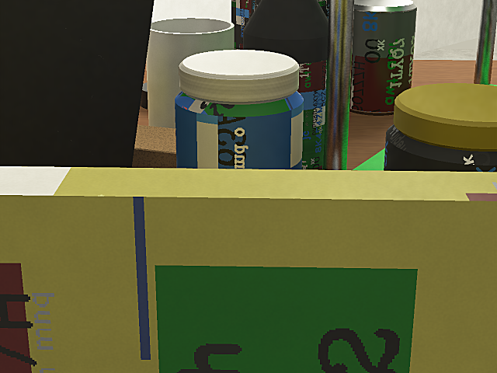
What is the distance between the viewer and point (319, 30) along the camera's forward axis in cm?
63.3

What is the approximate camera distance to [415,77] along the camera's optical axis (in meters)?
1.04

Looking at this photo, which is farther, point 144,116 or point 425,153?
point 144,116

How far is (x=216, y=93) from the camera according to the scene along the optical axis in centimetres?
43.2

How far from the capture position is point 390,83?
0.87m

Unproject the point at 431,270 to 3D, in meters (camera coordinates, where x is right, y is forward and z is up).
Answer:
(0.044, 0.209, -0.020)

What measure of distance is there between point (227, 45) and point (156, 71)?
0.07 metres

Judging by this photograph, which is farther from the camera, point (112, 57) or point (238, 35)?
point (238, 35)

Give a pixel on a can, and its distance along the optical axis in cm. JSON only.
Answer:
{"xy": [381, 54], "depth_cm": 85.7}

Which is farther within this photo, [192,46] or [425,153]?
[192,46]

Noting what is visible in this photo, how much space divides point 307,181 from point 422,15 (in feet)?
16.52

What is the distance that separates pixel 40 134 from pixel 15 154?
0.065 feet

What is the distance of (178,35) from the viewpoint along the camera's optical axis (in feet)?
2.43

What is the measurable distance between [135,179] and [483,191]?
85mm

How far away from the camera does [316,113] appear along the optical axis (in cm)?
65.1

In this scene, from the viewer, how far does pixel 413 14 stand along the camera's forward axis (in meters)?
0.86

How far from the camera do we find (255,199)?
0.669 feet

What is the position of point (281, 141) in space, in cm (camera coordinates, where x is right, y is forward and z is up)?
(1.7, 44.4, 2.3)
